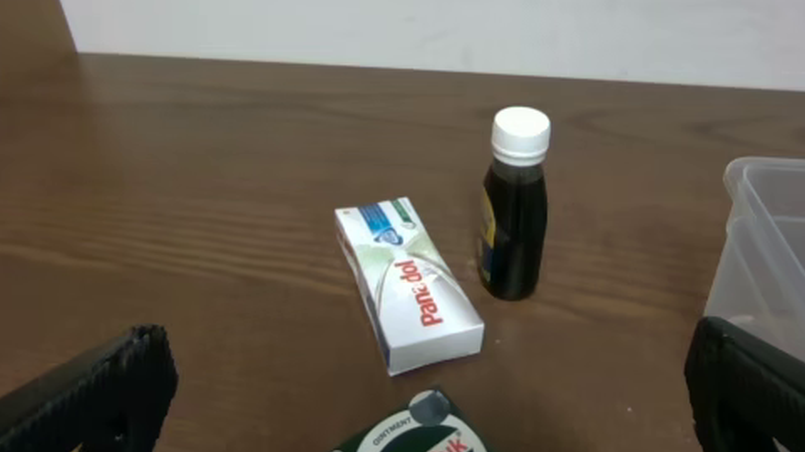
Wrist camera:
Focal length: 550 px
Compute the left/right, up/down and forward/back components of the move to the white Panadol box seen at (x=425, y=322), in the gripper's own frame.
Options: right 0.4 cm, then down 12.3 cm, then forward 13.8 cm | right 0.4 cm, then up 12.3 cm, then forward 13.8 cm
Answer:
right 0.4 cm, then down 12.3 cm, then forward 13.8 cm
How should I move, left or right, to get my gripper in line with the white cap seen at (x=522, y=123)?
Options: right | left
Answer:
right
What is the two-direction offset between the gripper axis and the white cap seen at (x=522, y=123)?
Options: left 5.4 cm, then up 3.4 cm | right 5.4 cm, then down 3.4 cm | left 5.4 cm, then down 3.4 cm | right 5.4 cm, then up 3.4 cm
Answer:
right 5.4 cm, then down 3.4 cm
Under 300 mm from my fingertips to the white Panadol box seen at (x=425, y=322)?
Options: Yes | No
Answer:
Yes
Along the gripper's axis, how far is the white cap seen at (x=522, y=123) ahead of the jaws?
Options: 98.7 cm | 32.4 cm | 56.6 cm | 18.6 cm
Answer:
18.6 cm
